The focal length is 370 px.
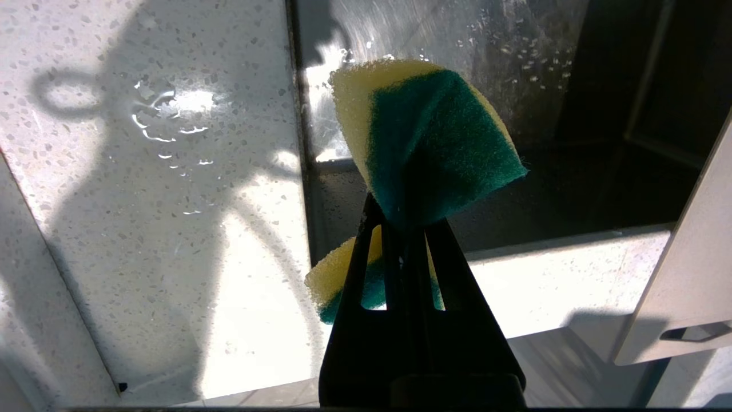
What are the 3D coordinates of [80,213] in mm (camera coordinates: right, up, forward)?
(-170, 0, 222)

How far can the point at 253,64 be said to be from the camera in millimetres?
207

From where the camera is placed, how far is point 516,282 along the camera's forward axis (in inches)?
12.86

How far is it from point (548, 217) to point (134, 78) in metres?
0.359

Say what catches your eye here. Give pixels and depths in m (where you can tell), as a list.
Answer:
- puddle [171,114]: 0.209 m
- yellow-and-green sponge [423,142]

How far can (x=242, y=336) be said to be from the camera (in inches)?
11.36

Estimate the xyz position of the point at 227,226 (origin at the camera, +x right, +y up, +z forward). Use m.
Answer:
(-0.090, -0.008, 0.246)

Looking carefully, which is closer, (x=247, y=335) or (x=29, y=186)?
(x=29, y=186)

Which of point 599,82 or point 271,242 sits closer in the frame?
point 271,242

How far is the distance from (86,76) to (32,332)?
0.470 feet

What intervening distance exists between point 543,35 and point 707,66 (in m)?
0.199

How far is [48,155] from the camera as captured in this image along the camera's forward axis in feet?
0.671

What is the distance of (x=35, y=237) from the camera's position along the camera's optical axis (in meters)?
0.216

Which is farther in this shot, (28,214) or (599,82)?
(599,82)

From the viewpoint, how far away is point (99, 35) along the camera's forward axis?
0.610 ft

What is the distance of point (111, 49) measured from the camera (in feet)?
0.621

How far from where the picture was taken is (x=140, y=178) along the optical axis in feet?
0.724

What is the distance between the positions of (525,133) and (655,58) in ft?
0.655
